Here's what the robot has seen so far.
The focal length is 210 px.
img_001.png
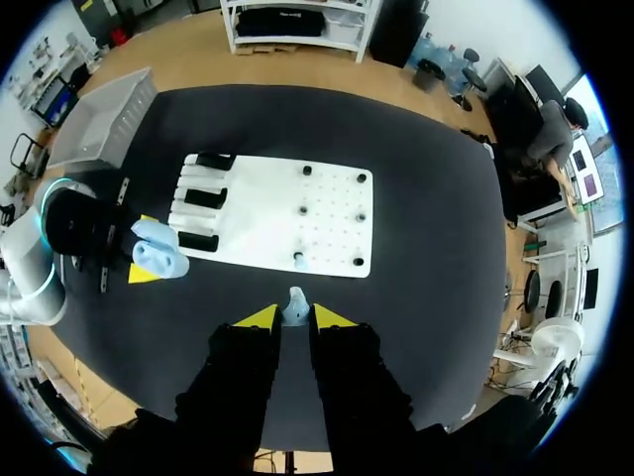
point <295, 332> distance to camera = 25.7 cm
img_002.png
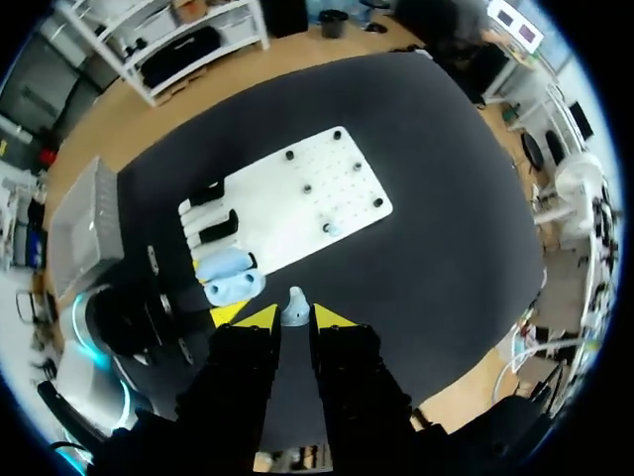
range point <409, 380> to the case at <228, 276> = 31.4 cm
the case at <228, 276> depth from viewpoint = 15.9 cm
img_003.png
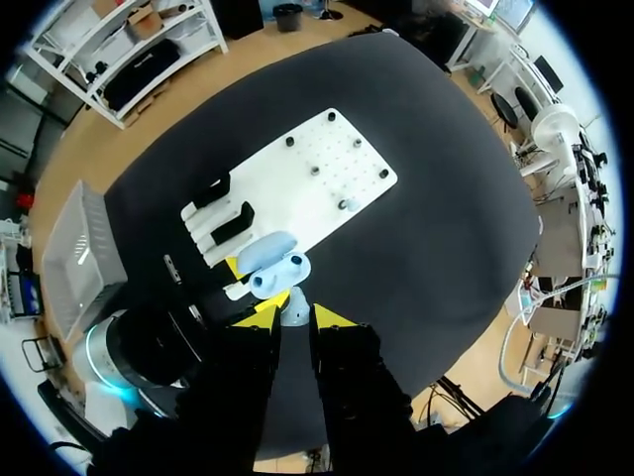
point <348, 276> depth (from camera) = 27.2 cm
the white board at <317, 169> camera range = 27.9 cm
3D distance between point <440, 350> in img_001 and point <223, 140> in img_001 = 51.0 cm
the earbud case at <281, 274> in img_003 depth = 15.3 cm
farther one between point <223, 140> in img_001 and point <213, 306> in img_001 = point <223, 140> in img_001
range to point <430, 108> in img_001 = 129.2 cm
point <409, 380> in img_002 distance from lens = 23.9 cm
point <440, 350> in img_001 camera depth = 25.9 cm
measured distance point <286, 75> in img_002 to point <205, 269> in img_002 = 39.8 cm
